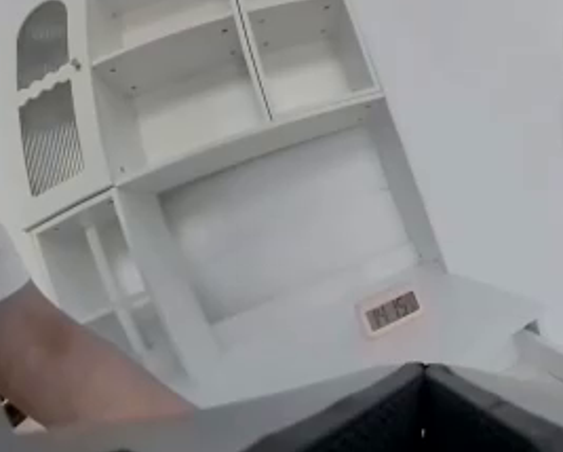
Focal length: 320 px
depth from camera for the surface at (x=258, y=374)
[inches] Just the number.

28

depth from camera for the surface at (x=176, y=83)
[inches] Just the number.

41

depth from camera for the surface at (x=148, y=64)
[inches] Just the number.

35

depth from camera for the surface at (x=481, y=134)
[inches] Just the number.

37

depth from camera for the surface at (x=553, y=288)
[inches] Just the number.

36

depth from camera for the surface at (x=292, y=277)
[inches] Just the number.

41

